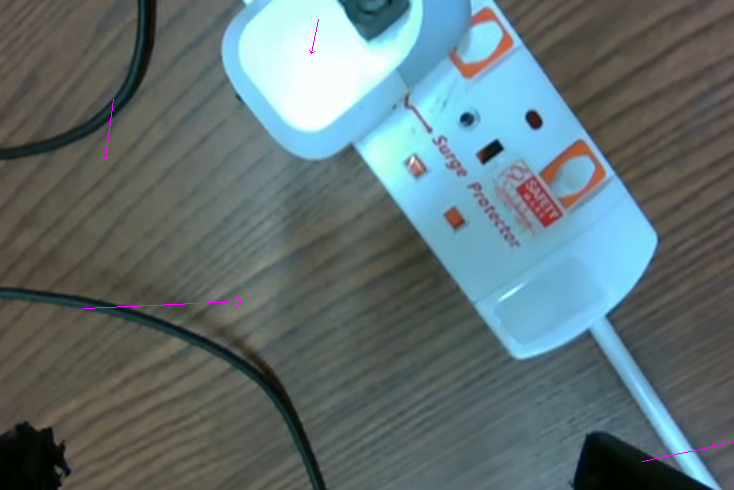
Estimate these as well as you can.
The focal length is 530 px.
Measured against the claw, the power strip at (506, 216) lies right.
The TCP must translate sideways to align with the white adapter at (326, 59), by 0.001 m right.
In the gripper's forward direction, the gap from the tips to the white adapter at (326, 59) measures 0.091 m.
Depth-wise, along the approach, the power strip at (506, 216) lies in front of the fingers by 0.103 m.
